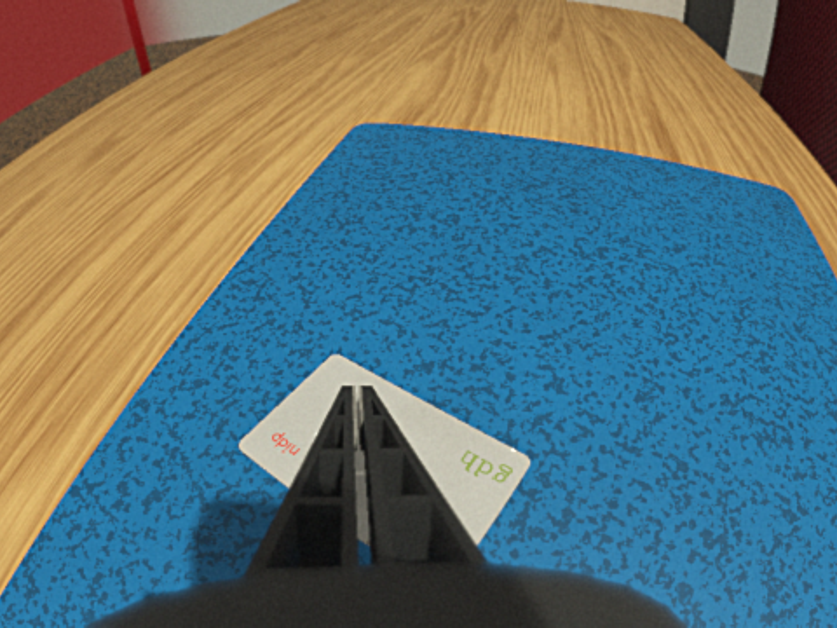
- What horizontal-and-vertical displacement aligns the gripper with the card? Use a full sentence.
- For a straight-on approach to the card, shift the end effector 2.5cm to the right and 1.4cm down.
- As viewed from the wrist camera, by how much is point (342, 84) above or below the gripper's line? Use a full sentence.
- In the wrist view, the vertical jog that puts the tool tip in line with point (342, 84) is 18.1cm up.
- What vertical jog, in the gripper's frame, puts the fingertips in line with point (381, 75)? Use a full sentence.
- The gripper's vertical error to point (381, 75), expressed in its own frame, is 19.3cm up.
